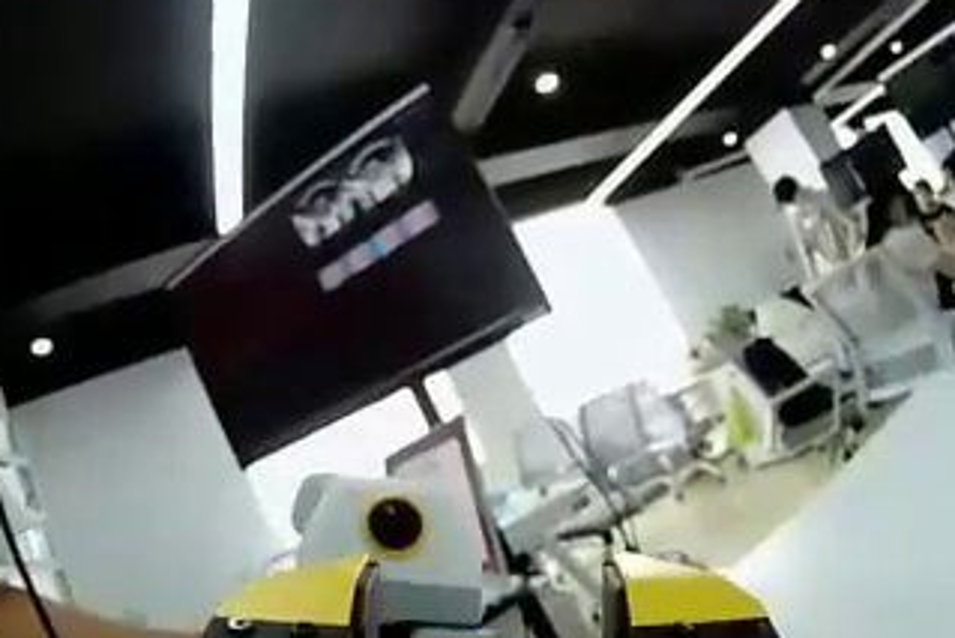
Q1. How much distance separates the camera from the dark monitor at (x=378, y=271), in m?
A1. About 0.87 m from the camera.

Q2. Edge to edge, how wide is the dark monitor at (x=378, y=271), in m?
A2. It's about 0.34 m across.

